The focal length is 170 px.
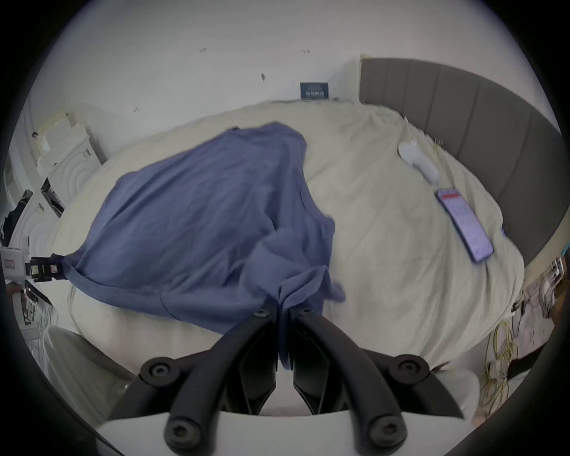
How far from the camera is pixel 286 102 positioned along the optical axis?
765 millimetres

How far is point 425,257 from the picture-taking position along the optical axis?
180 millimetres

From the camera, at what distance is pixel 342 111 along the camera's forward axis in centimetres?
53.0

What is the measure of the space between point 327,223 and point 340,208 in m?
0.041

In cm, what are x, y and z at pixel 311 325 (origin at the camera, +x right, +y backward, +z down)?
(1.2, -7.1, 4.6)

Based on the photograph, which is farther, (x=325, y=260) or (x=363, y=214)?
(x=363, y=214)

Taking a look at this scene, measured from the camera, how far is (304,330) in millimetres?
72

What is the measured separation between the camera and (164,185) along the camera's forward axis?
1.010 feet

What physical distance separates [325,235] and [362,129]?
0.387 metres

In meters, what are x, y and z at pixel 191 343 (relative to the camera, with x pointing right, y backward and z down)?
(-0.116, -0.157, 0.143)

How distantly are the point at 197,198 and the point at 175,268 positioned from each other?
130mm

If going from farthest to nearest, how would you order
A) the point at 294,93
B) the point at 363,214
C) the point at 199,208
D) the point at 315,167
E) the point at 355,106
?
the point at 294,93, the point at 355,106, the point at 315,167, the point at 199,208, the point at 363,214

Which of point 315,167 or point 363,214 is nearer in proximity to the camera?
point 363,214

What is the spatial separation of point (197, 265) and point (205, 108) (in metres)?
1.132

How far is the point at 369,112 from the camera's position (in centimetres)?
50.7

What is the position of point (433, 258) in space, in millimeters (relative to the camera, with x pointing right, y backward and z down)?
(209, -176, 42)

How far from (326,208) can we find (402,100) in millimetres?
620

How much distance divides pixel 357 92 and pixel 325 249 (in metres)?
1.176

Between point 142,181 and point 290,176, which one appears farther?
point 142,181

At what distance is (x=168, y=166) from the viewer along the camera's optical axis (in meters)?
0.355

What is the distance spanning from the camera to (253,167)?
309 millimetres

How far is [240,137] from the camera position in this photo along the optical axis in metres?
0.380

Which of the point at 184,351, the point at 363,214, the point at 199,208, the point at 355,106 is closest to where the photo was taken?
the point at 184,351
